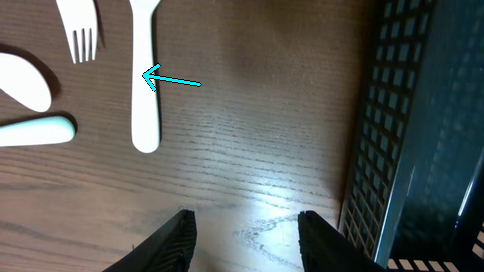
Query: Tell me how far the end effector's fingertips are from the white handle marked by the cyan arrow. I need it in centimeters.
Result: About 13.8 centimeters.
